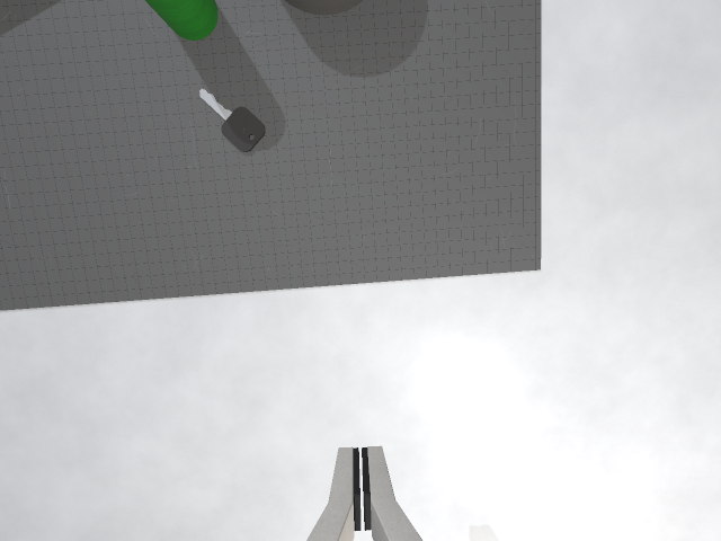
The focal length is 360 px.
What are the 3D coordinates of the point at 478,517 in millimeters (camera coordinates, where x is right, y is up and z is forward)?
(108, -226, 332)

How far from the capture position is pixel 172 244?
28.6 centimetres

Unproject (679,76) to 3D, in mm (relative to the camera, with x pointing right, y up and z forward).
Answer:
(247, 150, 281)

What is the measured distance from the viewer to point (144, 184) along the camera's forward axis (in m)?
0.279

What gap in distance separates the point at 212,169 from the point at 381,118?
0.444 feet

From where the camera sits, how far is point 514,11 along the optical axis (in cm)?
26.9

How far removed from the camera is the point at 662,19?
27.4 centimetres

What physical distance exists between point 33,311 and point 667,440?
0.553m

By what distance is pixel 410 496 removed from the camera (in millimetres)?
326

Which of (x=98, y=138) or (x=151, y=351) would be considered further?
(x=151, y=351)

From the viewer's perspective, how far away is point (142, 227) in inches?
11.15

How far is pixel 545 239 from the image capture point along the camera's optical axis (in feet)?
0.972

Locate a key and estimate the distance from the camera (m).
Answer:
[237,124], 0.271 m

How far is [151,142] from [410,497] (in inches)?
14.45

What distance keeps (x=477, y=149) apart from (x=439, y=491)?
0.298m

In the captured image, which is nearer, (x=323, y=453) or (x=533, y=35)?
(x=533, y=35)

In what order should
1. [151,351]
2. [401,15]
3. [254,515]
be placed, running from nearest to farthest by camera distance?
[401,15] < [151,351] < [254,515]

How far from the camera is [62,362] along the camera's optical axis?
0.980ft
